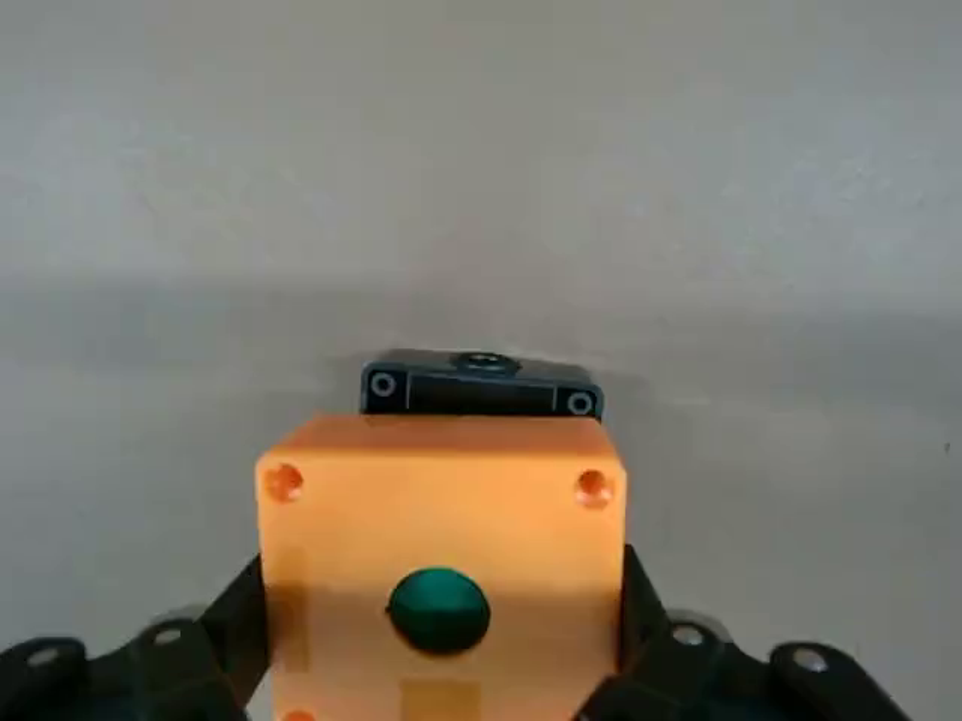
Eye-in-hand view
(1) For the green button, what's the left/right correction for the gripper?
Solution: Left 0.1 centimetres.
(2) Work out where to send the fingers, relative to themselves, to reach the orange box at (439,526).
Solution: Left 0.0 centimetres / up 2.3 centimetres / back 3.5 centimetres.
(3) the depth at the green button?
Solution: About 12.1 centimetres.
